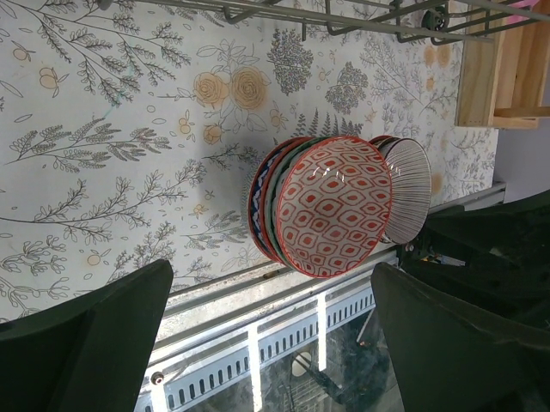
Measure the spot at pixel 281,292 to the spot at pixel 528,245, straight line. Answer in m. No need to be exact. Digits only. 0.24
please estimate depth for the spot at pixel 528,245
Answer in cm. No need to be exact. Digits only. 25
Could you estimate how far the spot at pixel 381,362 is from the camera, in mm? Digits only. 108
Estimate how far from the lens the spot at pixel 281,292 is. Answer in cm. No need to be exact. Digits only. 39
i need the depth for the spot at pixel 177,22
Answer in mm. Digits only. 269
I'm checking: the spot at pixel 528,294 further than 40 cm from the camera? no
